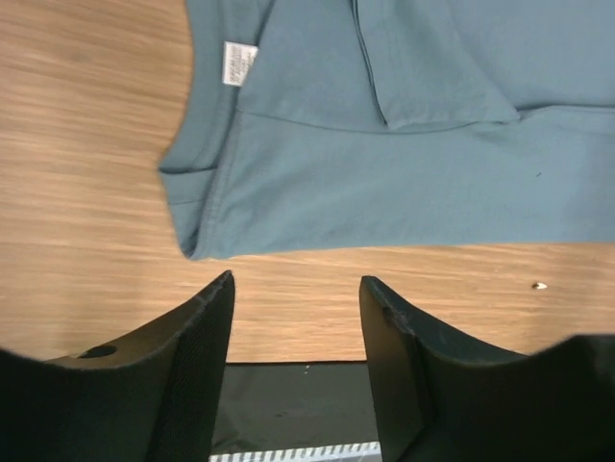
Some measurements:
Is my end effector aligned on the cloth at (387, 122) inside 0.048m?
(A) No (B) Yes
A
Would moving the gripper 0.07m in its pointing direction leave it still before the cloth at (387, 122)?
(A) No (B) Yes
B
